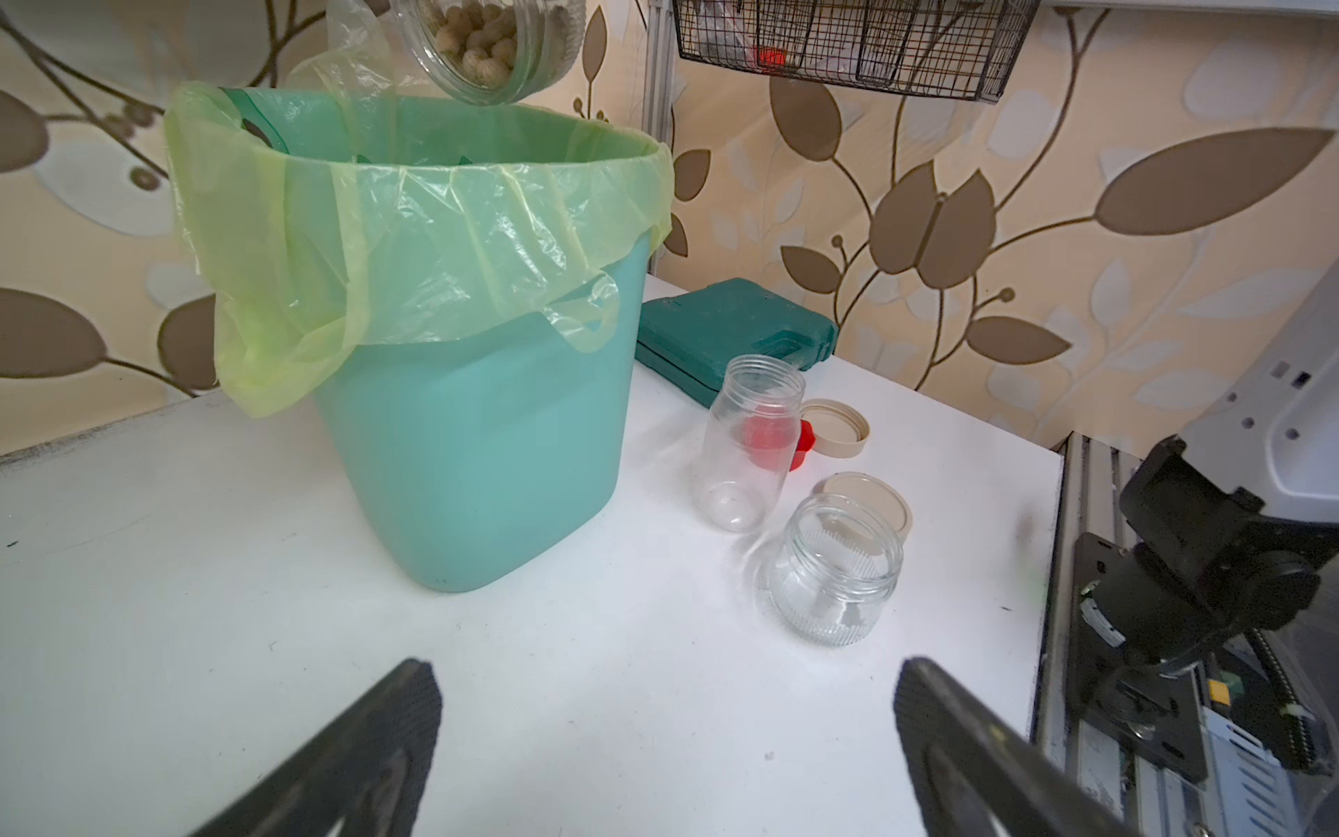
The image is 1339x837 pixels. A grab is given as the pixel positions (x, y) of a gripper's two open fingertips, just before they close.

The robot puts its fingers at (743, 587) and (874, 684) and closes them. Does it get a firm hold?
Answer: No

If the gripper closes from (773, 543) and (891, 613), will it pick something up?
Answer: Yes

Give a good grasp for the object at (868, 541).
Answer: [[774, 540], [892, 611]]

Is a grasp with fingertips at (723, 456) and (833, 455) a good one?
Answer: No

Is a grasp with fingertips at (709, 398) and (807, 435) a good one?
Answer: Yes

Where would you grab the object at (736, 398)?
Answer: [[704, 398], [813, 429]]

